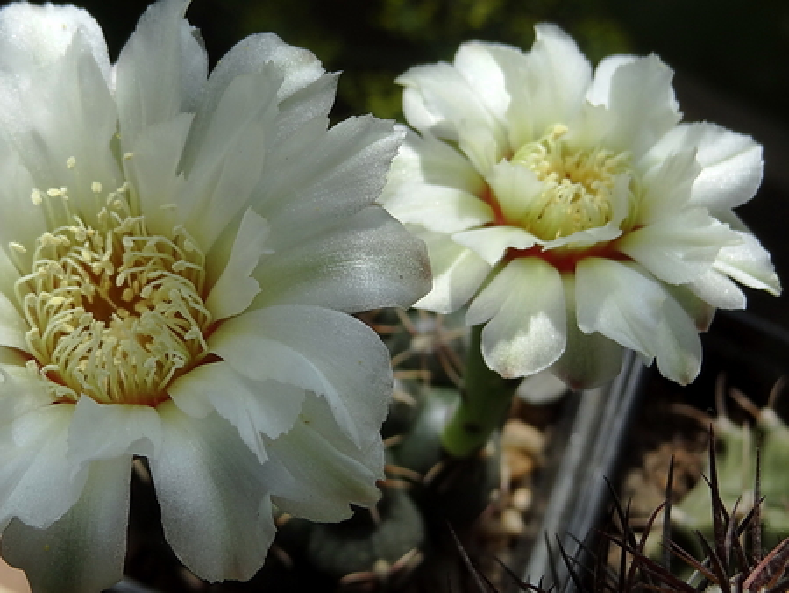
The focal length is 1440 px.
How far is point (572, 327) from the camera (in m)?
0.143
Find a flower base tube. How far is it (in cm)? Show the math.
Location: (477, 404)
Edge pixels: (463, 457), (481, 327)
Size in pixels = √((481 - 463)² + (457 - 327)²) = 131 px
Physical size ≈ 1.5 cm
Distance = focal length × physical size / size in pixels = 1440 × 1.5 / 131 = 16.5 cm
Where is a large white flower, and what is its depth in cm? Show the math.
Location: (575, 207)
Edge pixels: (400, 81), (744, 306)
Size in pixels = √((744 - 400)² + (306 - 81)²) = 411 px
Physical size ≈ 4.2 cm
Distance = focal length × physical size / size in pixels = 1440 × 4.2 / 411 = 14.7 cm
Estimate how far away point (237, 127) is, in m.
0.137
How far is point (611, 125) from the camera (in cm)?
15.0
